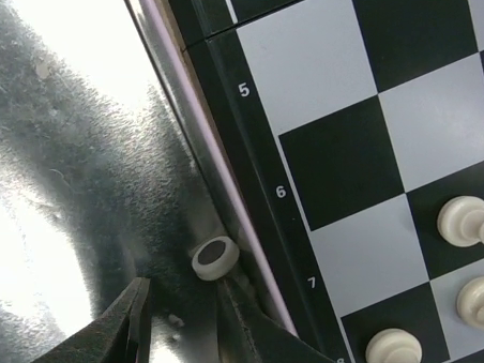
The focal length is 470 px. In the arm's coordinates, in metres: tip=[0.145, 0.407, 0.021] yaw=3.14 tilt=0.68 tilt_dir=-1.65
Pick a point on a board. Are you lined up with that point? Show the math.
Board: at (398, 88)
Going straight down, the gripper lands at: (182, 282)
Gap right in the image ≈ 0.062 m
Gap up in the image ≈ 0.061 m
Image right, in the arm's axes = (cos(yaw), sin(yaw)) = (cos(3.14), sin(3.14)) = (-1.000, 0.002)
Image up, in the arm's axes = (-sin(yaw), cos(yaw)) = (-0.002, -1.000)
Move = gap right × image right + gap up × image up = 0.062 × (-1.000, 0.002) + 0.061 × (-0.002, -1.000) = (-0.062, -0.061) m
Target = tip + move = (0.145, 0.407) + (-0.062, -0.061) = (0.083, 0.346) m
Length of the move = √((-0.062)² + (-0.061)²) = 0.087 m
Lined up (within 0.02 m)? 0.087 ≥ 0.02, so no
